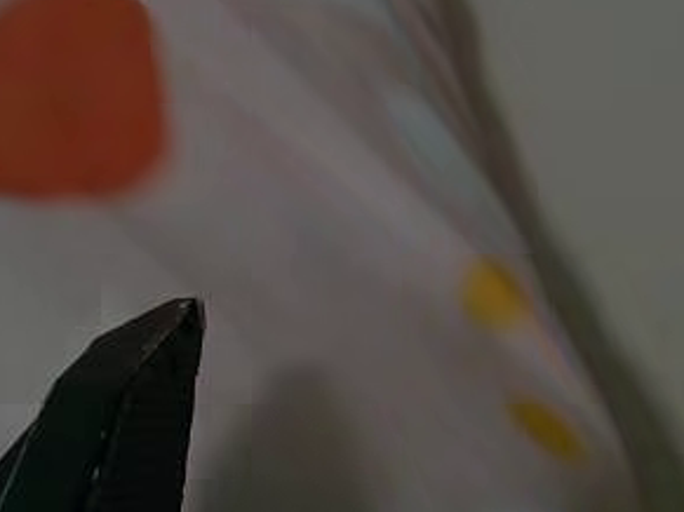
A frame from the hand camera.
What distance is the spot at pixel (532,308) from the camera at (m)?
Roughly 0.174 m.
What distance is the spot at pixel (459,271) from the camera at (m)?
Roughly 0.174 m.
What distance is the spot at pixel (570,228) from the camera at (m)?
Roughly 0.242 m.
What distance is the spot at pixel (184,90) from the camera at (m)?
Roughly 0.190 m.
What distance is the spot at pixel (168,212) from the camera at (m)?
Roughly 0.168 m.
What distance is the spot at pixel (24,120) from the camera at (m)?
Roughly 0.181 m.
